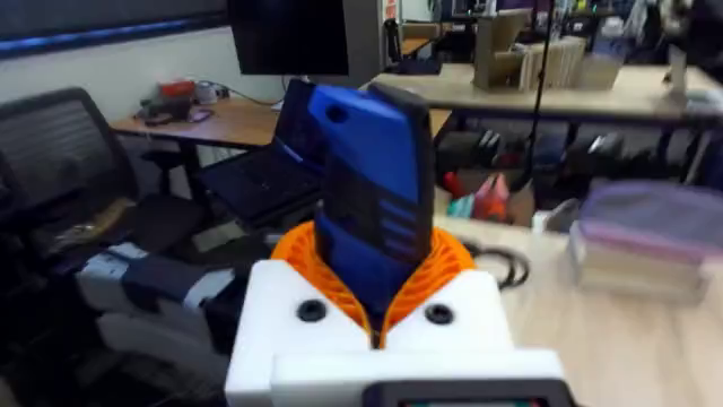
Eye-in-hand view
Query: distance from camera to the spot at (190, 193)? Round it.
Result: 2.39 meters
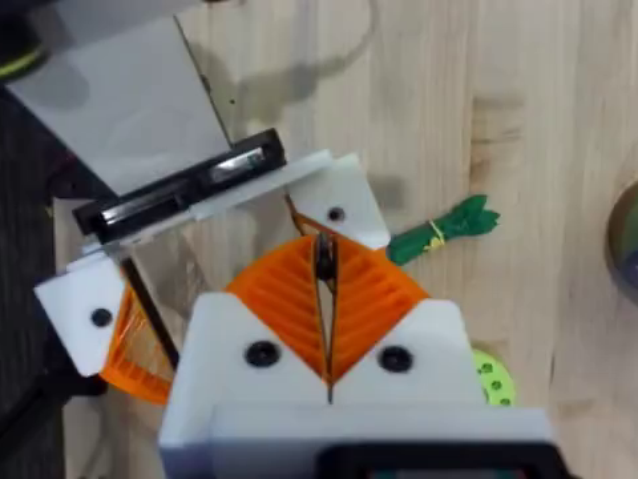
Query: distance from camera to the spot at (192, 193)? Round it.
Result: 0.23 meters
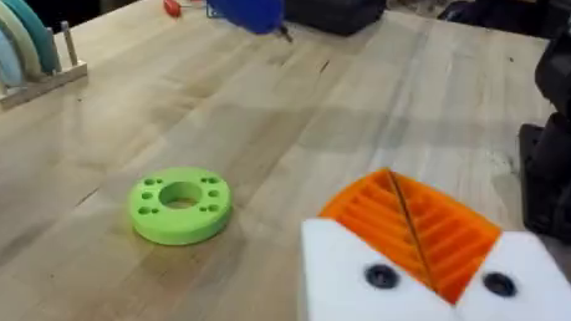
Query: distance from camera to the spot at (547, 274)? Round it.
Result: 0.11 meters
